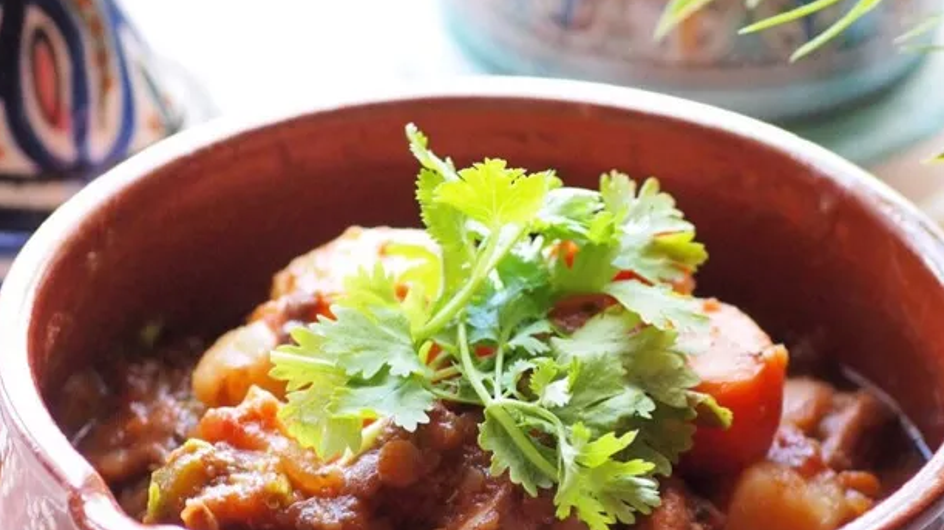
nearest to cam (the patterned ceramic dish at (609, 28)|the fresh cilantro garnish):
fresh cilantro garnish
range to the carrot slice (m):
0.529
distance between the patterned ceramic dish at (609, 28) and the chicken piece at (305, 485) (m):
0.237
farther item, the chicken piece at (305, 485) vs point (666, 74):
point (666, 74)
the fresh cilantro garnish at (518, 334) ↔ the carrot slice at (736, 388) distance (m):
0.041
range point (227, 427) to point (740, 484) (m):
0.092
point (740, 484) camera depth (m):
0.534
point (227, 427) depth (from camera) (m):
0.528
